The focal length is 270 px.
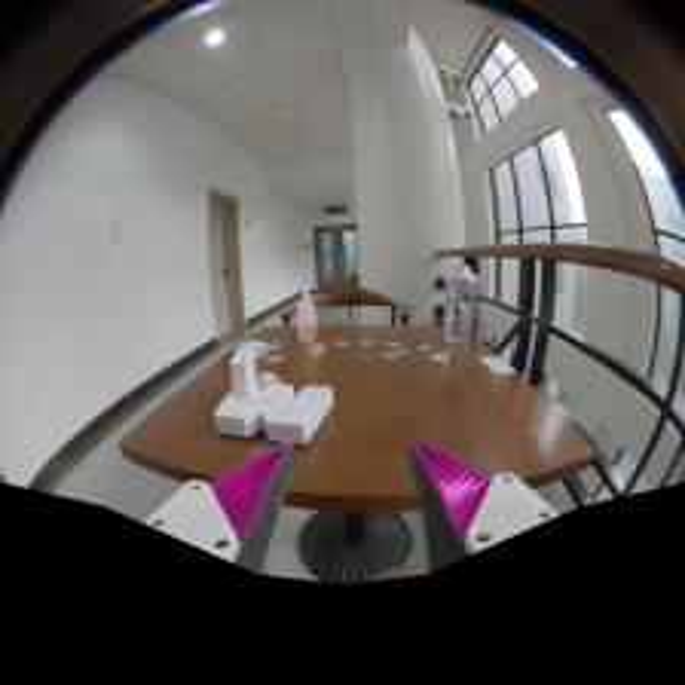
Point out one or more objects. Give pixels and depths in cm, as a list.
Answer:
- round wooden worktop (383, 429): 34.2 cm

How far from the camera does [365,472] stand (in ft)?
0.87

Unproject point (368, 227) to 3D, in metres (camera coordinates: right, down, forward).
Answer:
(0.184, -0.823, 1.812)

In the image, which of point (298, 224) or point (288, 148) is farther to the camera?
point (298, 224)

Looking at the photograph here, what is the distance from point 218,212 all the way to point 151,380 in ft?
8.76

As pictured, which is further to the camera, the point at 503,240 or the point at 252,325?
the point at 503,240

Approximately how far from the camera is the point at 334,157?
452.5 cm

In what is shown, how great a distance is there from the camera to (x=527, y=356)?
675mm

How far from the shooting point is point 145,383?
1913 mm

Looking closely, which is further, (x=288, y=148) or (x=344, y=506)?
(x=288, y=148)

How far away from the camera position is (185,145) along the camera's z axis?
6.634ft

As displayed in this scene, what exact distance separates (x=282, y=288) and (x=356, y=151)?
4.34 m

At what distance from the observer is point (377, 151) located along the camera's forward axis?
1587mm

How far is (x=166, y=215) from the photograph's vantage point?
2088 millimetres

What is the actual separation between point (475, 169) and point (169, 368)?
24.942ft

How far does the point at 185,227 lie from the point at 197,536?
3.27m

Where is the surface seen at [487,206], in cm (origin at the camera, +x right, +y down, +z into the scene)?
(354.9, -332.0, 523.6)

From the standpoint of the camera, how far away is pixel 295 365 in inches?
22.56
